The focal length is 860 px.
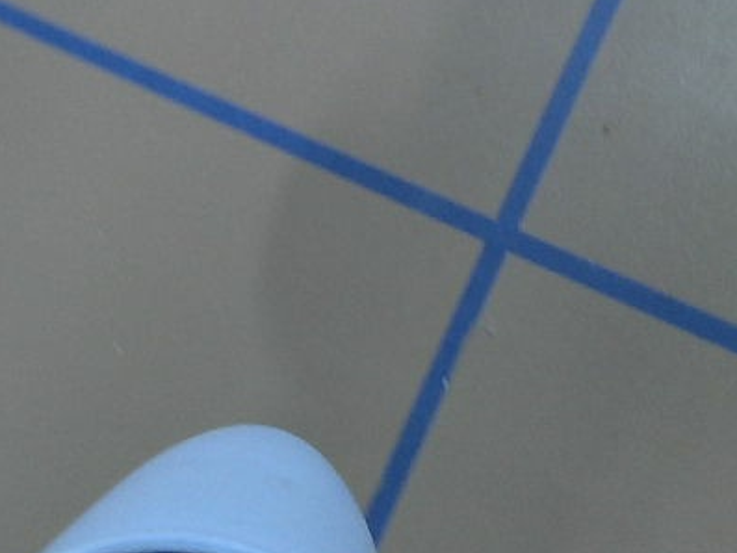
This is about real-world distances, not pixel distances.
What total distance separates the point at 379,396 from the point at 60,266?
15.6 centimetres

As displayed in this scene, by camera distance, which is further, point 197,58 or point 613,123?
point 197,58

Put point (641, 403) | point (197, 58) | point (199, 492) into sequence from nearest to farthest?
point (199, 492)
point (641, 403)
point (197, 58)

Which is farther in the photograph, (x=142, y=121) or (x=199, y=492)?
(x=142, y=121)

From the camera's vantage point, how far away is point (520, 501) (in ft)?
1.15

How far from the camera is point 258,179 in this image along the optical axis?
374 millimetres

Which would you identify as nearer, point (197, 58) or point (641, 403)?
point (641, 403)

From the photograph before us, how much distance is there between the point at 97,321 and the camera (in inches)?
14.92

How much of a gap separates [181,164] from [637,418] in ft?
0.72

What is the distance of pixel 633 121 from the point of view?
354mm

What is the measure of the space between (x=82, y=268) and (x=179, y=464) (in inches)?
9.06

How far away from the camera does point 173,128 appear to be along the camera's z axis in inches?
14.98

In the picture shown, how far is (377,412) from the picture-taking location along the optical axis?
0.36 meters

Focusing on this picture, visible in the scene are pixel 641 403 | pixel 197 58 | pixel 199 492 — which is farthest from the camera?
pixel 197 58

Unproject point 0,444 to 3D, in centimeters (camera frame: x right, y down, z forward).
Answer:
(-16.6, 7.6, 38.2)

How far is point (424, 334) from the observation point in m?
0.36

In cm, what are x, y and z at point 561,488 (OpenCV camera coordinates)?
(7.6, 8.4, 34.8)

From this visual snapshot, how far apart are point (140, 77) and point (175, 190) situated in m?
0.06

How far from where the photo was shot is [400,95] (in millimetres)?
367

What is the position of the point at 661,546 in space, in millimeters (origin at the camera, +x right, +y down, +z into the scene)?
(113, 104, 342)

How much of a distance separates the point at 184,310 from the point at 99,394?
54 mm

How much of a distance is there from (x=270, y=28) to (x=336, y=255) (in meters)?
0.11

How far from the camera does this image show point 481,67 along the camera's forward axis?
1.191 ft
